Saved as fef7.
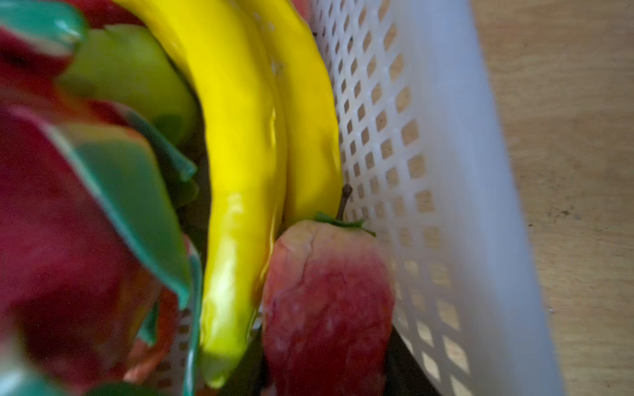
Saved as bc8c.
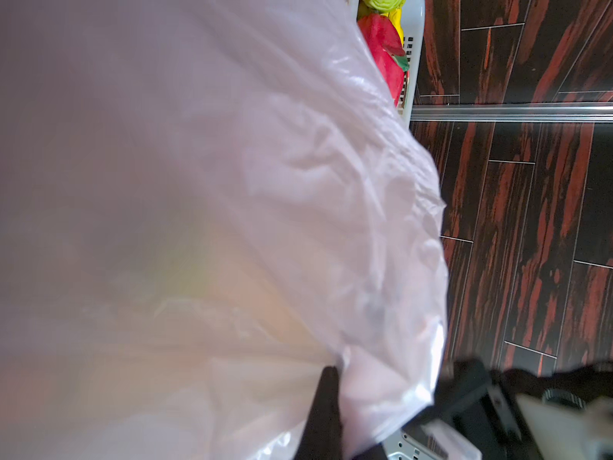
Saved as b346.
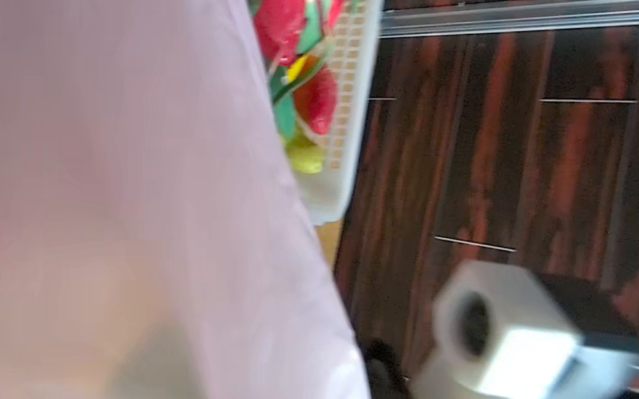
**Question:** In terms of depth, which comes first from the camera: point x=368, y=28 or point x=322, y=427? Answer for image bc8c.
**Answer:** Point x=322, y=427

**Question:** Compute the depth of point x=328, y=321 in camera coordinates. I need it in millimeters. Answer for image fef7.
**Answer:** Roughly 62 mm

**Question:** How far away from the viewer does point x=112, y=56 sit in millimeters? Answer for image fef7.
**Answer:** Roughly 92 mm

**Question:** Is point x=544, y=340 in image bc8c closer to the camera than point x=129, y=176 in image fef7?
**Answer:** No

